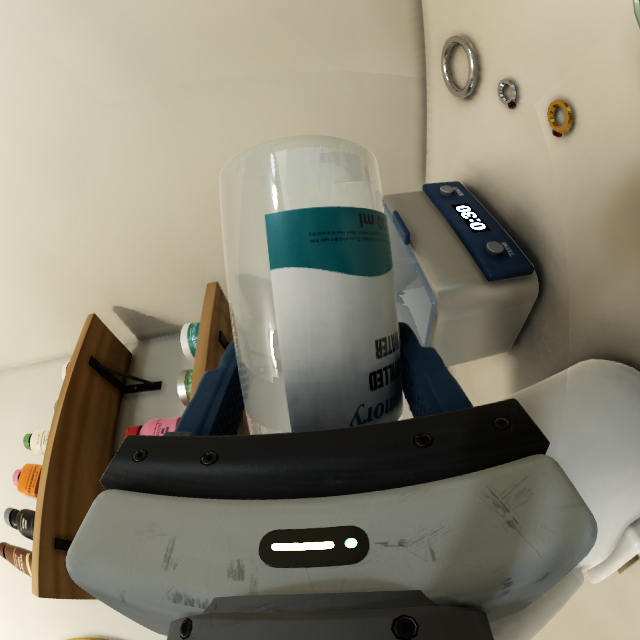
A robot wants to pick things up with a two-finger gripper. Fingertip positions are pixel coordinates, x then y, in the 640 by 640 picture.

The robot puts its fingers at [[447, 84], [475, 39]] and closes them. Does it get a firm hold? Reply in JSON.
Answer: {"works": true}

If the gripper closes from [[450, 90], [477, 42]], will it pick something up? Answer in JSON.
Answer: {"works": true}

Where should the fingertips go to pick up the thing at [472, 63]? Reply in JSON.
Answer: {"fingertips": [[459, 28], [463, 104]]}

